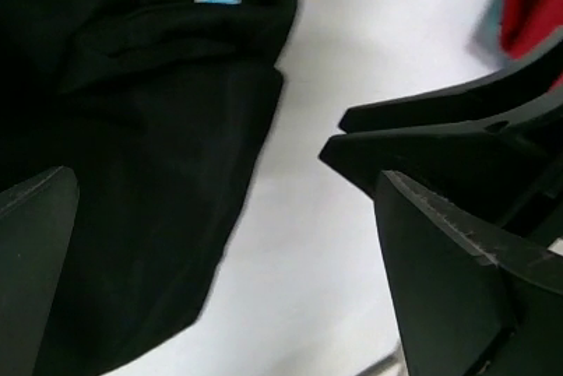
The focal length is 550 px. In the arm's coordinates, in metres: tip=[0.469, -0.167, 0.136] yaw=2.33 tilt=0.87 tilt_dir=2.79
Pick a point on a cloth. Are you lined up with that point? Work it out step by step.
Cloth: at (52, 41)
Where the gripper would land if lowered straight down: (19, 60)
Gap right in the picture ≈ 0.014 m
Gap up in the picture ≈ 0.005 m
Picture right, in the arm's axes = (cos(yaw), sin(yaw)) = (cos(2.33), sin(2.33)) = (-0.688, 0.725)
Picture up, in the arm's axes = (-sin(yaw), cos(yaw)) = (-0.725, -0.688)
Move = gap right × picture right + gap up × picture up = 0.014 × (-0.688, 0.725) + 0.005 × (-0.725, -0.688) = (-0.013, 0.007) m
Goal = tip + move = (0.469, -0.167) + (-0.013, 0.007) = (0.456, -0.160) m
Length of the move = √((-0.013)² + 0.007²) = 0.015 m
Lined up (within 0.02 m)? 0.015 < 0.02, so yes
